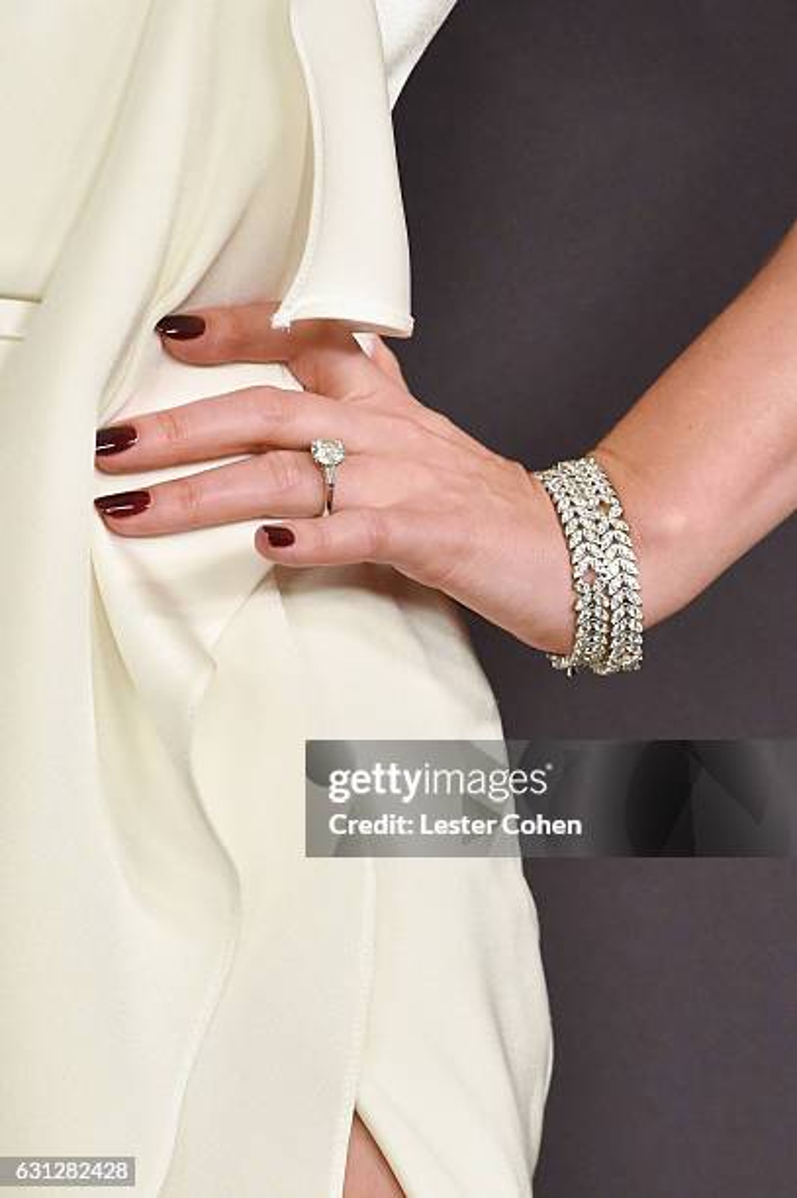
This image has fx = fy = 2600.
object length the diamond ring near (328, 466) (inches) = 0.9
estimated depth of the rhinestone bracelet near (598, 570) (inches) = 34.3
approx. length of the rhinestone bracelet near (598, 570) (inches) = 2.9
